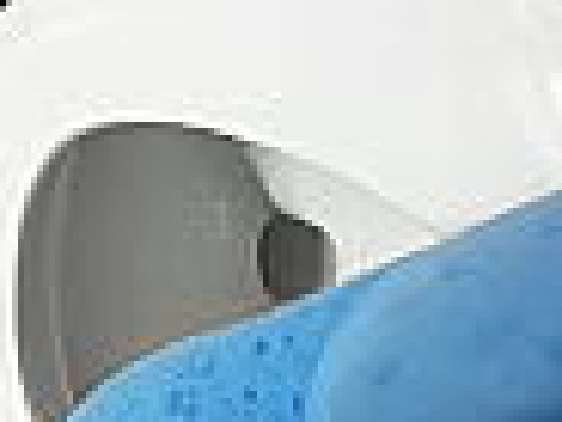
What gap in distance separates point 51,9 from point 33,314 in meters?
0.199

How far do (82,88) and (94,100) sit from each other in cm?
1.3

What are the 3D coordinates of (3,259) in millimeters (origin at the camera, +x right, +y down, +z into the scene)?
(-182, 32, 336)

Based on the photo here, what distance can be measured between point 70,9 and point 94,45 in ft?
0.089

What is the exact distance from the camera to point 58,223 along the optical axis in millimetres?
357

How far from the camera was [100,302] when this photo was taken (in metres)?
0.392

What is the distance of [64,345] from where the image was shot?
37.9 centimetres

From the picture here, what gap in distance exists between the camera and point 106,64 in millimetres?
259

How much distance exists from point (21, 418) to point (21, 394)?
16 mm

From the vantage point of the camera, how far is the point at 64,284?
37.4cm

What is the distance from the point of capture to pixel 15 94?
31.3cm

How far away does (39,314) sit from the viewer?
0.358m

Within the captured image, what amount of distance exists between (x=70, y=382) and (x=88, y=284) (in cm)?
7.4

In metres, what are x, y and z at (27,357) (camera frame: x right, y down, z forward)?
(-0.172, 0.099, 0.345)

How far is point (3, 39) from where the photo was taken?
0.313 metres

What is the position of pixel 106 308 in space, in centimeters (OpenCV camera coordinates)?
(-13.2, 7.4, 39.4)

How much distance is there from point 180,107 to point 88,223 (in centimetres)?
17.9

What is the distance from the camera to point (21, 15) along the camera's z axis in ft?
0.978
